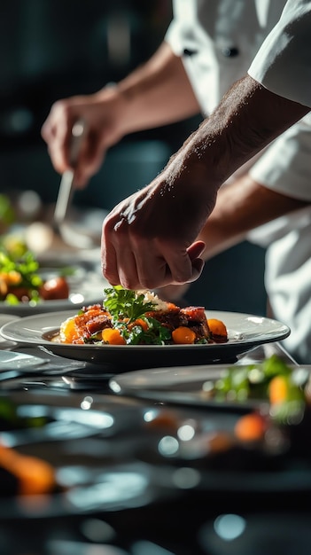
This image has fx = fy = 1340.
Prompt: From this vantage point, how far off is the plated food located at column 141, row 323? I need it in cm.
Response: The camera is 124.7 centimeters from the plated food located at column 141, row 323.

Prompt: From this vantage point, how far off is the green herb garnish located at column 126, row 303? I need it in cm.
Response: The camera is 126.1 centimeters from the green herb garnish located at column 126, row 303.

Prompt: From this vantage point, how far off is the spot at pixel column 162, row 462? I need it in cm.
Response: The camera is 90.1 centimeters from the spot at pixel column 162, row 462.

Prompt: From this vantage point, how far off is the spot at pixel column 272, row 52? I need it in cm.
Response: The camera is 122.9 centimeters from the spot at pixel column 272, row 52.

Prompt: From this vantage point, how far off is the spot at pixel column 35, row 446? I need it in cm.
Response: The camera is 93.6 centimeters from the spot at pixel column 35, row 446.

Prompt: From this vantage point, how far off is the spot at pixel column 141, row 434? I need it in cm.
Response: The camera is 94.2 centimeters from the spot at pixel column 141, row 434.

